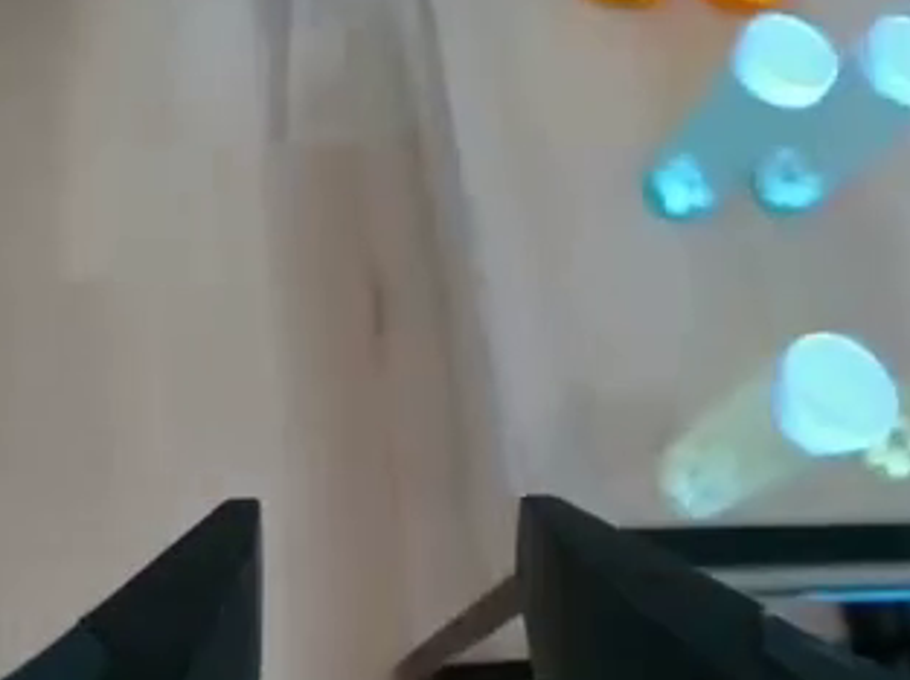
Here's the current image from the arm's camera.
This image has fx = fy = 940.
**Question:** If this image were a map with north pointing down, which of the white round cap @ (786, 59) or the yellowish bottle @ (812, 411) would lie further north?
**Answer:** The yellowish bottle.

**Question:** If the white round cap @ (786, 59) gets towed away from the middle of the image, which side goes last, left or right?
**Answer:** Left.

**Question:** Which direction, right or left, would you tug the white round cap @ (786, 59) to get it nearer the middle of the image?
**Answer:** Left.

